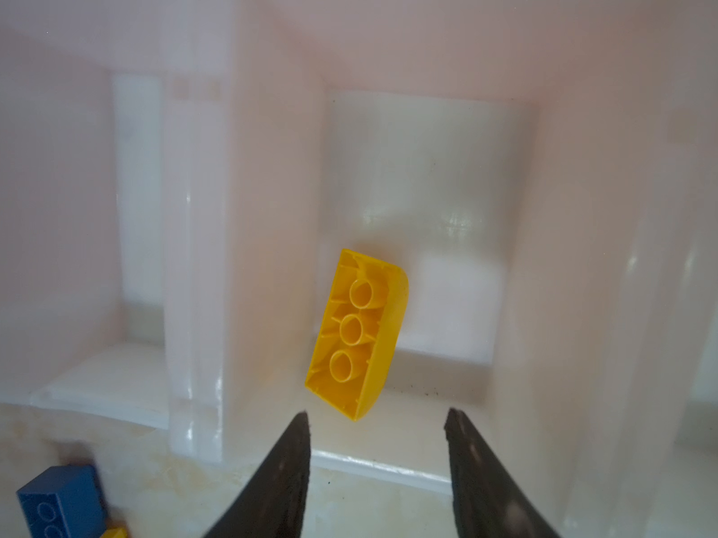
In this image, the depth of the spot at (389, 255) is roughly 0.155 meters.
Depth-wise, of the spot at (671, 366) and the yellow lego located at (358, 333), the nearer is the spot at (671, 366).
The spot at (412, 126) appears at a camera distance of 0.141 meters.
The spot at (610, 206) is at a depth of 0.074 meters.
